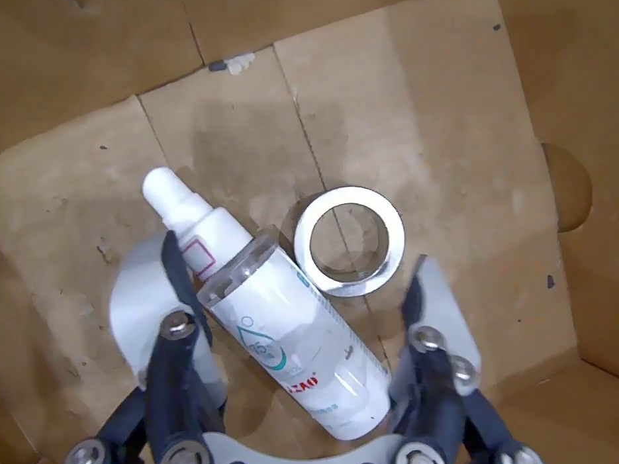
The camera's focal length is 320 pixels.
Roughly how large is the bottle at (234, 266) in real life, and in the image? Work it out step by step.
Real size ~ 13.9 cm
Opposite edges: (153, 171), (372, 428)
Size in pixels = sqrt((372 - 153)**2 + (428 - 171)**2) = 338 px
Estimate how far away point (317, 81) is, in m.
0.141
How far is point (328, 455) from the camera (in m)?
0.167
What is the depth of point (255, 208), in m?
0.145
